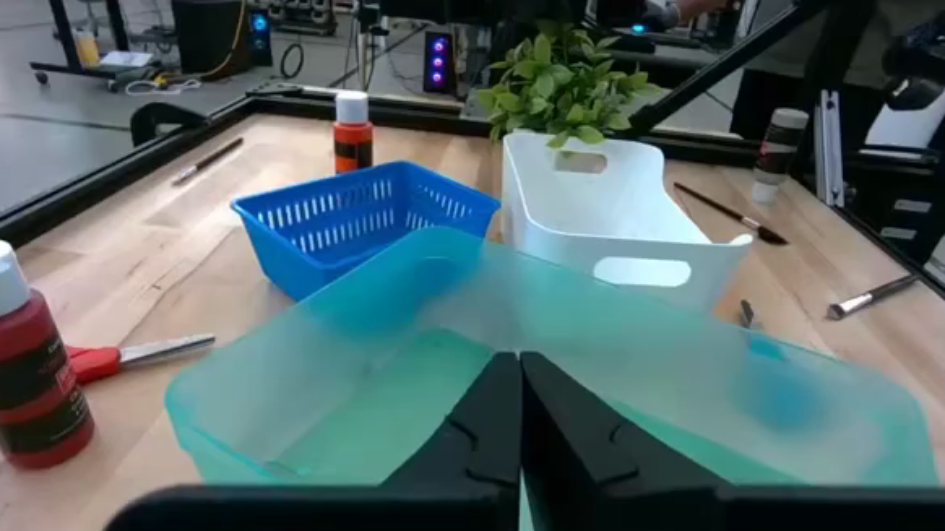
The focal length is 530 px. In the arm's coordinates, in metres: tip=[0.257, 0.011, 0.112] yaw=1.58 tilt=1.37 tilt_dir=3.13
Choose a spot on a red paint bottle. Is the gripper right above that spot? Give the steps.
Red paint bottle: at (7, 374)
Going straight down, the gripper lands: below the image
Offset right in the image ≈ -0.187 m
Offset up in the image ≈ 0.072 m
Image right, in the arm's axes = (cos(yaw), sin(yaw)) = (cos(1.58), sin(1.58)) = (-0.009, 1.000)
Image up, in the arm's axes = (-sin(yaw), cos(yaw)) = (-1.000, -0.009)
Move = offset right × image right + offset up × image up = -0.187 × (-0.009, 1.000) + 0.072 × (-1.000, -0.009) = (-0.070, -0.188) m
New position = tip + move = (0.257, 0.011) + (-0.070, -0.188) = (0.187, -0.177) m
Distance to move = √((-0.070)² + (-0.188)²) = 0.201 m
Lined up (within 0.02 m)? 0.201 ≥ 0.02, so no
